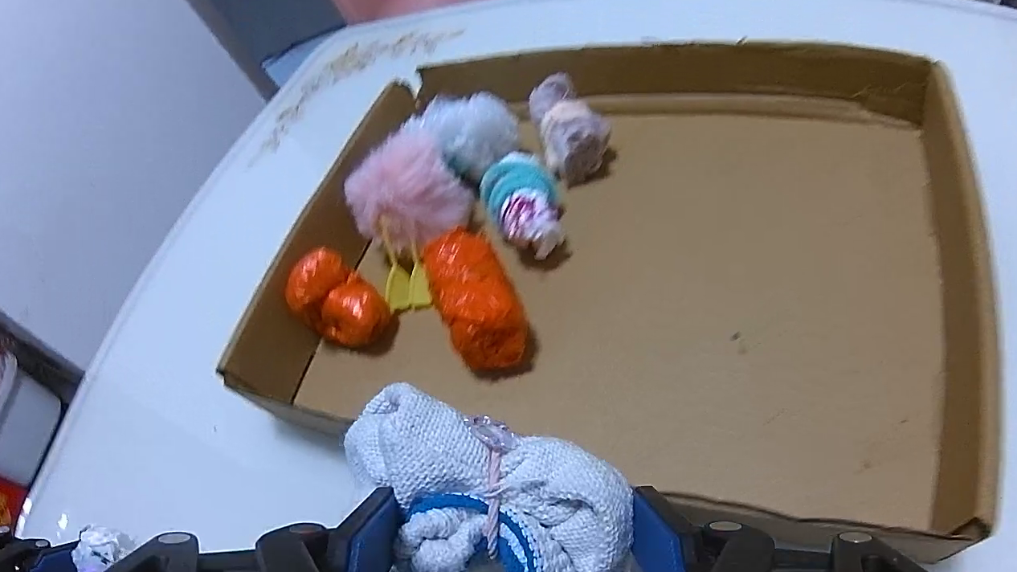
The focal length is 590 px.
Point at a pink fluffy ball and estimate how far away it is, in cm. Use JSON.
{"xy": [405, 194], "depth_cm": 28.1}
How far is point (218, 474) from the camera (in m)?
0.320
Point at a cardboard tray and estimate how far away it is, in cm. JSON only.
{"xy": [766, 318], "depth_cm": 24.1}
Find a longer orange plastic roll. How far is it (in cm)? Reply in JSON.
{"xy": [476, 300], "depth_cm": 25.4}
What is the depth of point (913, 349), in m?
0.209
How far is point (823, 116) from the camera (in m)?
0.270
